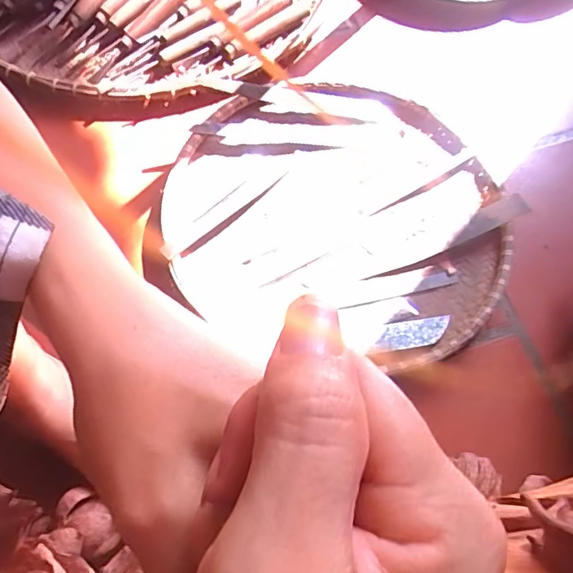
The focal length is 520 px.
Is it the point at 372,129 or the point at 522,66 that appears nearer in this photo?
the point at 372,129

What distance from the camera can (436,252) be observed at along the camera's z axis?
50.7 centimetres

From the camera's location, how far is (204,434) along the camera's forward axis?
0.14m

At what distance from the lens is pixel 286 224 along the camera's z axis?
52.3 cm

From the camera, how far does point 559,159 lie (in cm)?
54.8

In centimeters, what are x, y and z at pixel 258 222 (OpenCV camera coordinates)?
(-2.9, -6.5, 52.4)

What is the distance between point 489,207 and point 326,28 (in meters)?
0.28

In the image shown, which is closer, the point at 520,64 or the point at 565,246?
the point at 565,246

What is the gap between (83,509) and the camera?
0.37m

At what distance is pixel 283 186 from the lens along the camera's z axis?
0.54m

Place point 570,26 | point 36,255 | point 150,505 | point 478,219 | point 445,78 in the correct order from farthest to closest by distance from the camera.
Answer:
point 445,78 > point 570,26 > point 478,219 > point 36,255 > point 150,505

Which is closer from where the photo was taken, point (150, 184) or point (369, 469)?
point (369, 469)

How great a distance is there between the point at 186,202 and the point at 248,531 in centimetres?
46.7

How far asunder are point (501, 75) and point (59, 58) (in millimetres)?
584

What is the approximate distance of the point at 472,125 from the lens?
0.86 metres

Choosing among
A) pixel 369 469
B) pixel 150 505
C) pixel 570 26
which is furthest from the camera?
pixel 570 26

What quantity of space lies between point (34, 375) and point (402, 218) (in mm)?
362

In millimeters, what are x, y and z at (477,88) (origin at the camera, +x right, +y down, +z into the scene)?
(282, -293, 761)

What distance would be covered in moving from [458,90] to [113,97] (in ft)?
1.65

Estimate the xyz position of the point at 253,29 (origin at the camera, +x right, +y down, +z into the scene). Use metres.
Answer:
(-0.038, -0.295, 0.593)

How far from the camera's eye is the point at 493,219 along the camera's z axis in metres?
0.51

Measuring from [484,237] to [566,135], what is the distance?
0.18 metres

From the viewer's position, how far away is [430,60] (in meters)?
0.69
